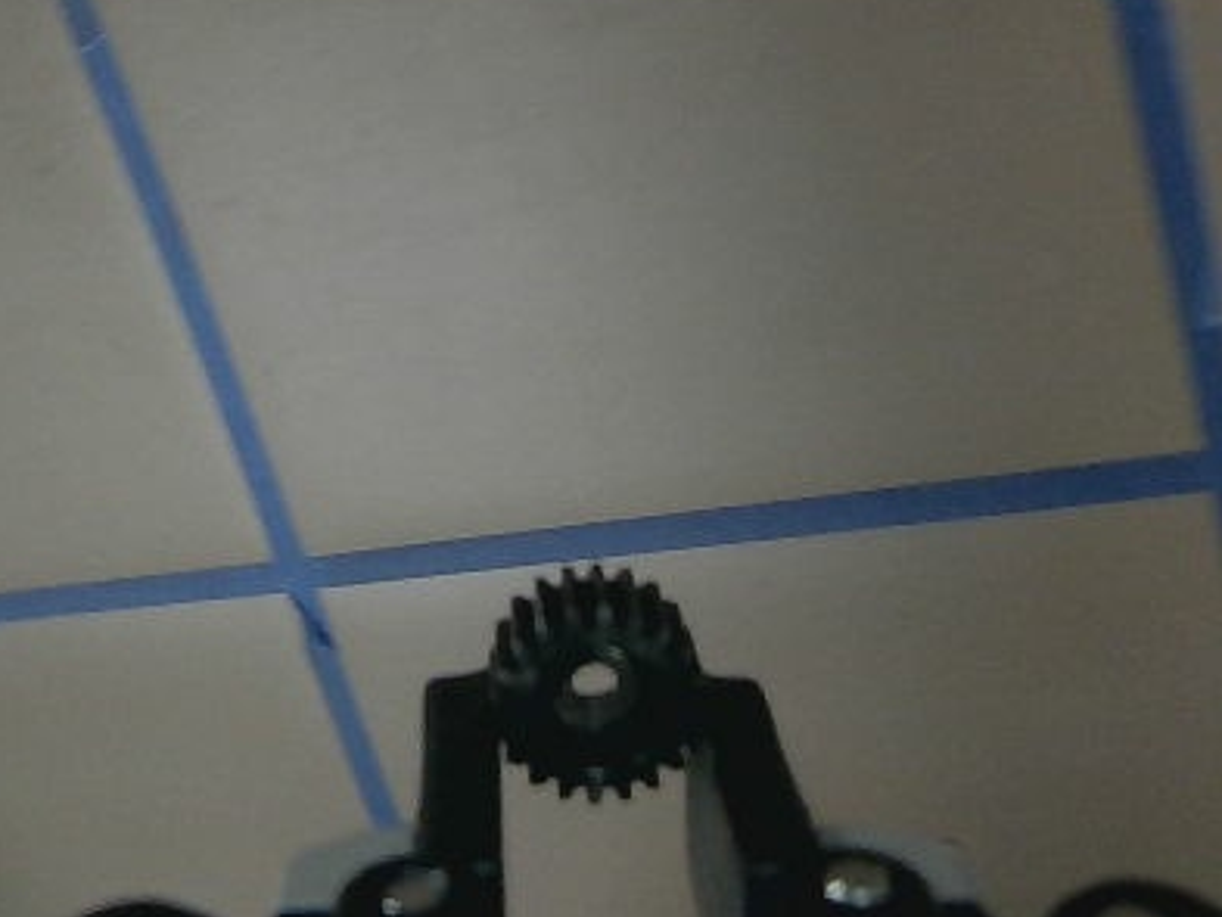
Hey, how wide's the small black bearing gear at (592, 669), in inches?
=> 0.9 in or so.
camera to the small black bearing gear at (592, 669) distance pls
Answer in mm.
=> The depth is 154 mm.
